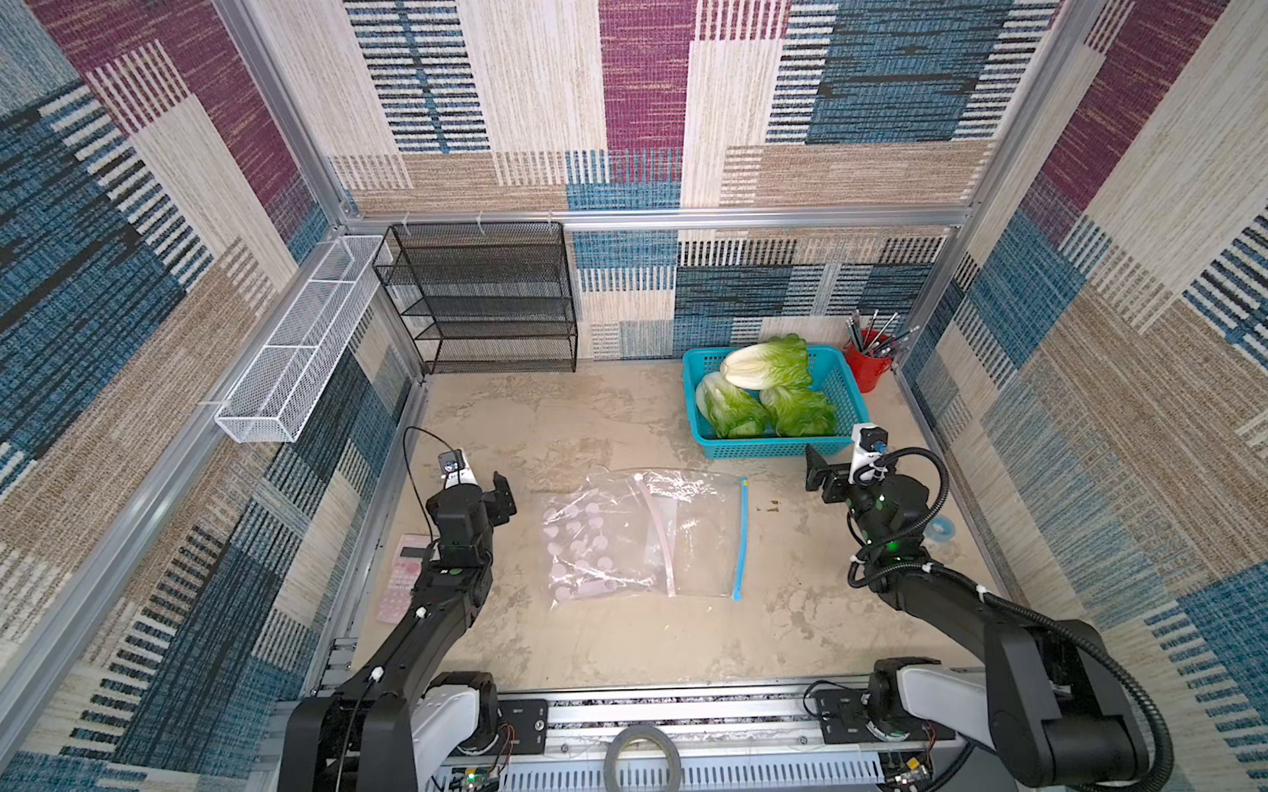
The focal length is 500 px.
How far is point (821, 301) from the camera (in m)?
1.15
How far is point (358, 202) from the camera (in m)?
0.94
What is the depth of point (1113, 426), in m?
0.70
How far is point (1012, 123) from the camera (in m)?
0.84
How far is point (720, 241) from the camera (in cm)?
103.0
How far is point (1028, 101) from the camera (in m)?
0.80
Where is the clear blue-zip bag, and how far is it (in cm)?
(699, 521), 95.5 cm
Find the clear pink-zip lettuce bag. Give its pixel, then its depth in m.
(614, 532), 0.930 m
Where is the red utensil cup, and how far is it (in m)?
(866, 362), 1.100 m
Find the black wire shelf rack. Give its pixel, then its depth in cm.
(481, 296), 111.3 cm
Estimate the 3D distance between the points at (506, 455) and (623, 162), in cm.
62.2
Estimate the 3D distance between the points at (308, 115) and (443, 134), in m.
0.21
